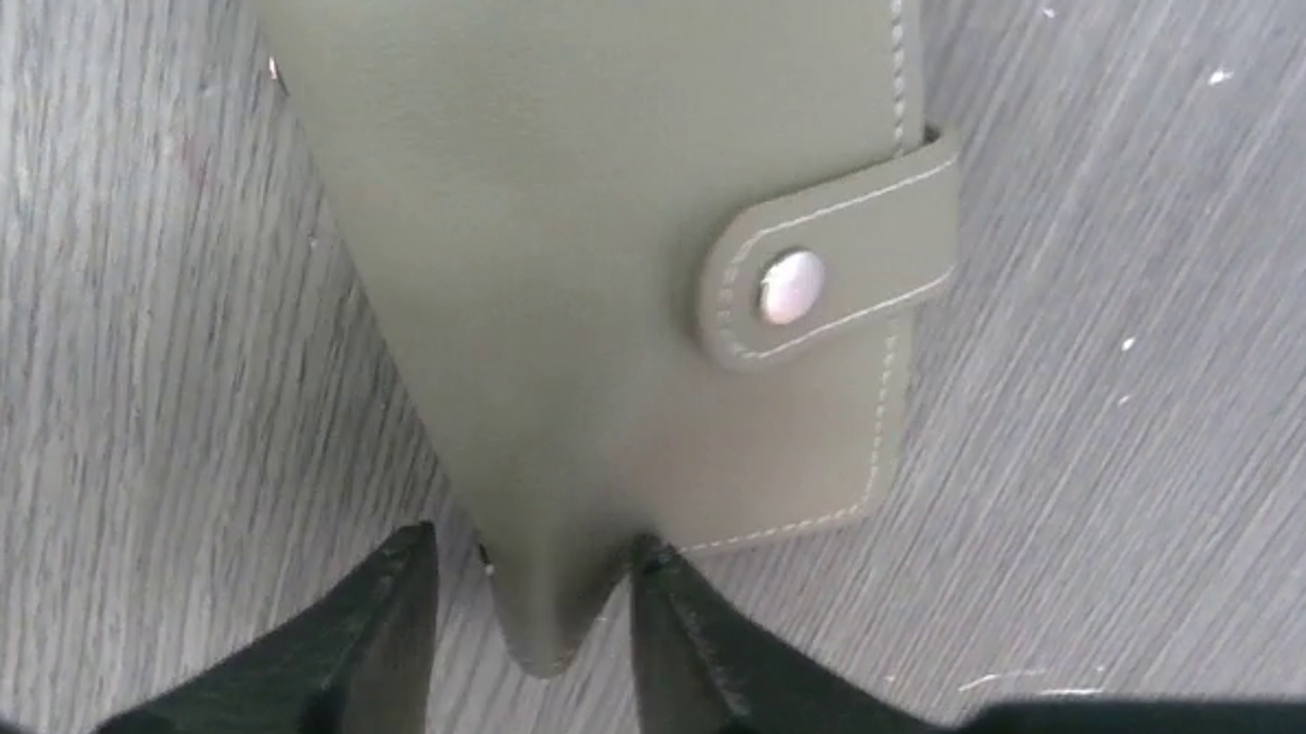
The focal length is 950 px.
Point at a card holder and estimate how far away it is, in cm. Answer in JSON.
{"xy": [638, 167], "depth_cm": 11.0}
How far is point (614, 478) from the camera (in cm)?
13.4
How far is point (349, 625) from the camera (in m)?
0.103
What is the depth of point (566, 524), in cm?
13.6
